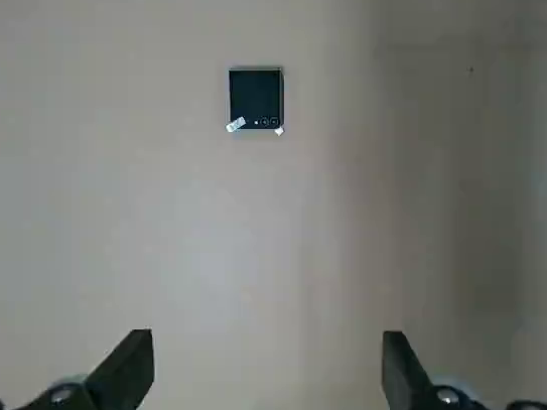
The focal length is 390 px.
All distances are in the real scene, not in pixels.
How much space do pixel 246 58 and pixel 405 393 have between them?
1.720ft

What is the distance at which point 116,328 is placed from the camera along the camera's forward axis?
62.8 centimetres

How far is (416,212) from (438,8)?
0.288 metres

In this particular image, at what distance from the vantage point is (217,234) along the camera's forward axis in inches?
23.52

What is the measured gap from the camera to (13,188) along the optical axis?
0.602 meters

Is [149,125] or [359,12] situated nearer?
[359,12]

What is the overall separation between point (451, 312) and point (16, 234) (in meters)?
0.686

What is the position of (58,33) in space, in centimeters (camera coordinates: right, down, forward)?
(-30.3, -24.2, 56.5)

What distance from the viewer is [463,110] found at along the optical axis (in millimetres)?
552

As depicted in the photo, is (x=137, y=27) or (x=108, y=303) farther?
(x=108, y=303)

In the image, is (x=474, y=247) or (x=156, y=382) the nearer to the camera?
(x=474, y=247)

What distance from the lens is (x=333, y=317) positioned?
1.994 ft

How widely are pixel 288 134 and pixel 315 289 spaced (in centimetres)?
24.0

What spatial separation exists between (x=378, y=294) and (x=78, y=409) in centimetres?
55.6

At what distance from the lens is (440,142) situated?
0.561m

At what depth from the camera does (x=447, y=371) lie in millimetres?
613

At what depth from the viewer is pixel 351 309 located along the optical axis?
60.5cm

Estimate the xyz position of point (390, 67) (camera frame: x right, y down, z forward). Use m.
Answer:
(0.166, -0.195, 0.549)

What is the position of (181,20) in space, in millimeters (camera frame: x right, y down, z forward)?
(-128, -259, 555)

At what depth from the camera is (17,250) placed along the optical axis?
2.021ft

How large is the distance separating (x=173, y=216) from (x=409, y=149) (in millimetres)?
364
